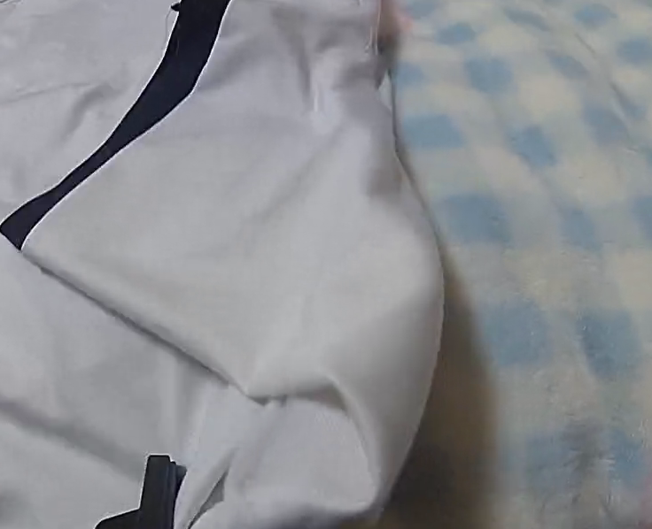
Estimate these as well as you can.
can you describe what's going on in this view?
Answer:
a piece of white fabric, which looks like a garment, is lying in loose folds with a dark band across it. it rests on a soft-looking cover with a pale blue and cream checked pattern. a black piece, probably part of the gripper, pokes in at the bottom edge.
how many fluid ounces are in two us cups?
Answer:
16 fluid ounces
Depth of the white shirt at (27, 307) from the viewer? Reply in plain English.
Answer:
In camera coordinates, the white shirt at (27, 307) has a depth of 0.133 m.
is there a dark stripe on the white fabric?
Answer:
yes, a dark curved stripe runs across the upper left part of it.
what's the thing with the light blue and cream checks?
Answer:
it's a checked cloth or blanket spread out as the surface underneath.
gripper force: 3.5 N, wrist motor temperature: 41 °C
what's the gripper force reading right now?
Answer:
3.5 N
